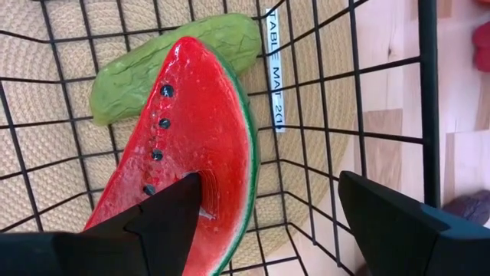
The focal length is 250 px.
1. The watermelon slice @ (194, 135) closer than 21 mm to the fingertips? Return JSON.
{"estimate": false}
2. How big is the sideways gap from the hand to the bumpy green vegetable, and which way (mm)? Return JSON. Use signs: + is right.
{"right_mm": -23}
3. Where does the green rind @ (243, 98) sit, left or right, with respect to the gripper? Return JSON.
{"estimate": "left"}
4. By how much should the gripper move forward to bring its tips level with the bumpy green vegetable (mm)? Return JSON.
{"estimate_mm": 69}
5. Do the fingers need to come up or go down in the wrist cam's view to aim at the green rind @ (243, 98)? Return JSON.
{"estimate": "up"}
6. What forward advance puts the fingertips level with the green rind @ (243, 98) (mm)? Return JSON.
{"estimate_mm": 6}
